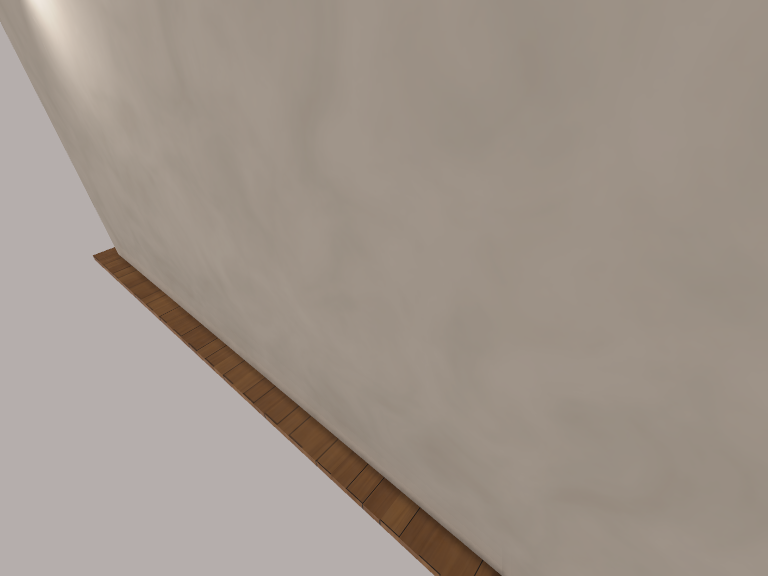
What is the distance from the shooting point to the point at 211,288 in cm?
206.5

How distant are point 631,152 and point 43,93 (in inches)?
128.93

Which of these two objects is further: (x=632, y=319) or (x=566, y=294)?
(x=566, y=294)

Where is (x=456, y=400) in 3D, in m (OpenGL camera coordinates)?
(0.209, -0.325, -1.099)

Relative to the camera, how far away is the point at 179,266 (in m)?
2.259

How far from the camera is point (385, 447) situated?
1.575m

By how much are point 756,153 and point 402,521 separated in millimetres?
1647

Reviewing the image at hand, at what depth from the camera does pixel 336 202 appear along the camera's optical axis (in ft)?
3.366

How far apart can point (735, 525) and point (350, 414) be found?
1.238 meters

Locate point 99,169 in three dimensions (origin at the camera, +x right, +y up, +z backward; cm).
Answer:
(-178.6, 74.4, -238.7)

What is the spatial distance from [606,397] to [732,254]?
14.20 inches

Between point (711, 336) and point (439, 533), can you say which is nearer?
point (711, 336)

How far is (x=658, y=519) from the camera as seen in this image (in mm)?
826

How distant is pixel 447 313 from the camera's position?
0.950 m

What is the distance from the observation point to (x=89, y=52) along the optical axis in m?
1.623

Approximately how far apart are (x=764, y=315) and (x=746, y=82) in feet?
1.027

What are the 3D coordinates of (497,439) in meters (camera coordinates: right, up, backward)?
(0.317, -0.423, -1.061)

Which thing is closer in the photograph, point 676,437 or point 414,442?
point 676,437

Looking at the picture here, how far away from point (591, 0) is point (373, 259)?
688 mm

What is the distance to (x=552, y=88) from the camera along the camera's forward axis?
569mm

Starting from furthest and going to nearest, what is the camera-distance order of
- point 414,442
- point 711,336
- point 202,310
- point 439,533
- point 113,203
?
point 113,203, point 202,310, point 439,533, point 414,442, point 711,336

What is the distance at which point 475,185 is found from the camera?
730mm

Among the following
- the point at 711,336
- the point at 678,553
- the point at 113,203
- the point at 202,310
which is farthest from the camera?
the point at 113,203
